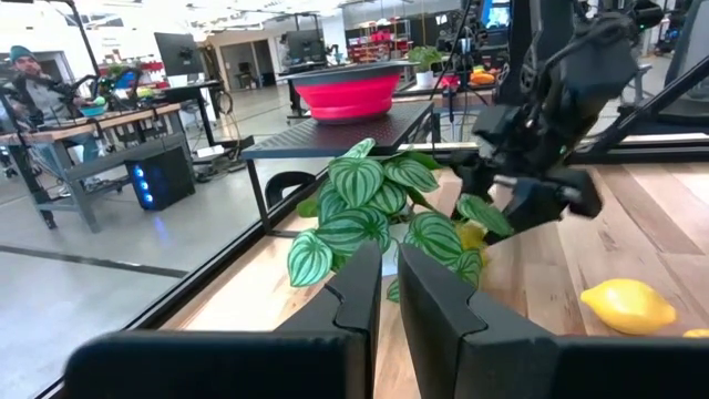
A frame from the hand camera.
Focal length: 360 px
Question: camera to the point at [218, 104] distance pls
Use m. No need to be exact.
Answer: 4.6

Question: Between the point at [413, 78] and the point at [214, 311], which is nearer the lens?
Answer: point at [214, 311]

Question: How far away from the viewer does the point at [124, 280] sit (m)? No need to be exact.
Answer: 2.3

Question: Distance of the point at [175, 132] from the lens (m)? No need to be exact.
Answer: 3.7

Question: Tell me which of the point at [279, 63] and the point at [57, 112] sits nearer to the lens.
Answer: point at [57, 112]

